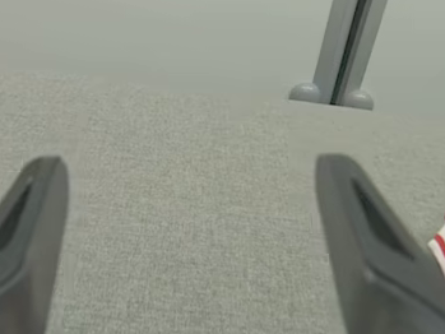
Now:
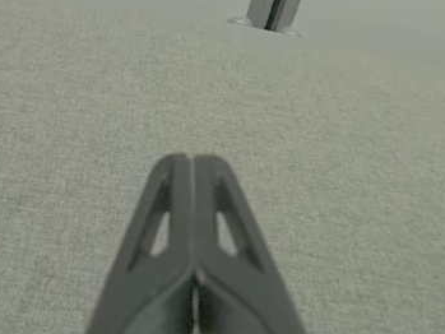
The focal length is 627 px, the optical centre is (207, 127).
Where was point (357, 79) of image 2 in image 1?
[431, 159]
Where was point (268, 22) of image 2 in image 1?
[335, 85]
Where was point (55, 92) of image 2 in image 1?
[116, 201]
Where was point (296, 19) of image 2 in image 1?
[364, 81]
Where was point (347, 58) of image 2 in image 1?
[419, 133]
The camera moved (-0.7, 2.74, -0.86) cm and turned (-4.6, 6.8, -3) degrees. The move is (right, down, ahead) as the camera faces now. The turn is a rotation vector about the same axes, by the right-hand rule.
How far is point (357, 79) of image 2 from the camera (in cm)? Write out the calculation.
Match in image 1: (431, 159)
Lens distortion: small
With the camera's turn undone = (431, 159) rotated by (4.6, -6.8, 3) degrees = (349, 118)
Parallax in y = 118 − 79 = 39 px
Pixels from centre = 118 − 127 = -9 px
Depth = (focal length × move down − pixels from centre × move ahead) / parallax = (627 × 2.74 − (-9) × (-0.86)) / 39 = (1717.98 − 7.74) / 39 = 1710.24 / 39 = 43.9 cm
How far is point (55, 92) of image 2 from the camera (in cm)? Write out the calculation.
Match in image 1: (116, 201)
Lens distortion: small
With the camera's turn undone = (116, 201) rotated by (4.6, -6.8, 3) degrees = (37, 145)
Parallax in y = 145 − 92 = 53 px
Pixels from centre = 145 − 127 = 18 px
Depth = (focal length × move down − pixels from centre × move ahead) / parallax = (627 × 2.74 − 18 × (-0.86)) / 53 = (1717.98 − (-15.48)) / 53 = 1733.46 / 53 = 32.7 cm
